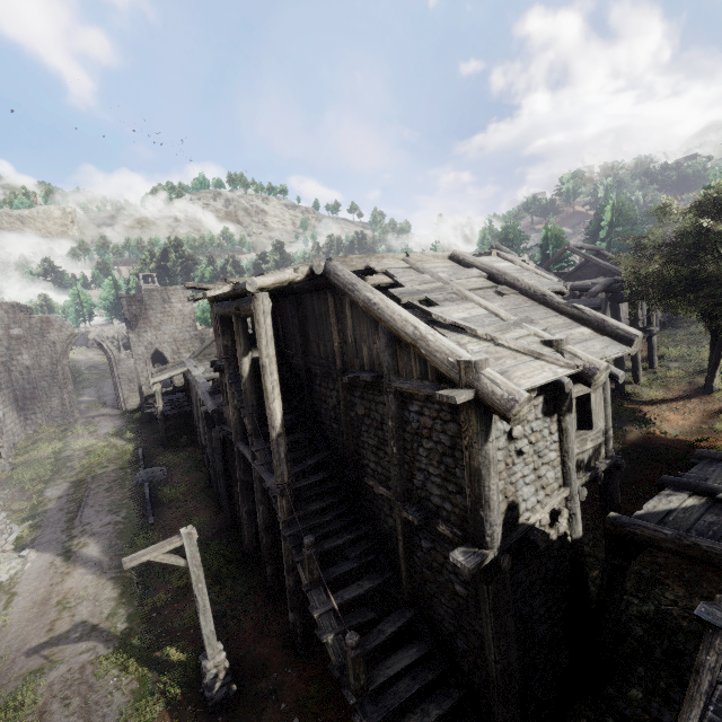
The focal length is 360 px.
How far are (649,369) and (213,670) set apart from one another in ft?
84.2

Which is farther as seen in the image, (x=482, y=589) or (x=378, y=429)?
(x=378, y=429)

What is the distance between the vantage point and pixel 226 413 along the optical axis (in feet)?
49.3

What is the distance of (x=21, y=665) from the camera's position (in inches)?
426

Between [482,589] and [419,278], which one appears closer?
[482,589]

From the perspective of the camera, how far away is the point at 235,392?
12.9 meters

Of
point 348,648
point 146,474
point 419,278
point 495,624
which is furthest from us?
point 146,474

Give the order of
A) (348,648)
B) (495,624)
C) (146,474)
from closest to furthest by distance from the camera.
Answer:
(495,624), (348,648), (146,474)

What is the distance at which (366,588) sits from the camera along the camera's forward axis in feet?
29.4

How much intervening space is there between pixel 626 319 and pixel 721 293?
10922mm

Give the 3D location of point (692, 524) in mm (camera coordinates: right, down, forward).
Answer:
(6209, 3057, 6770)

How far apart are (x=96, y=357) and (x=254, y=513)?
196ft

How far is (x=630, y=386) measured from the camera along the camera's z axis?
66.6 ft

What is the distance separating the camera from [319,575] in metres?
8.83

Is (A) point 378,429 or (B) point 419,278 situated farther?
(B) point 419,278

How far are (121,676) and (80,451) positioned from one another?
20401mm

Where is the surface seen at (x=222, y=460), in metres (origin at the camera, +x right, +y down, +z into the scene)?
(-6.17, 4.46, 16.11)

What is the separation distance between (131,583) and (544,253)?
42603mm

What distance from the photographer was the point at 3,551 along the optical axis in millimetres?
15930

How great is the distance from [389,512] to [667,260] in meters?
16.5

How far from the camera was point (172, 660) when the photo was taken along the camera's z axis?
10.6m

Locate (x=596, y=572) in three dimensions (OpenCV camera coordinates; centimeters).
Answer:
(685, 616, 1051)

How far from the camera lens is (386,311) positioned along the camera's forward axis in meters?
8.05
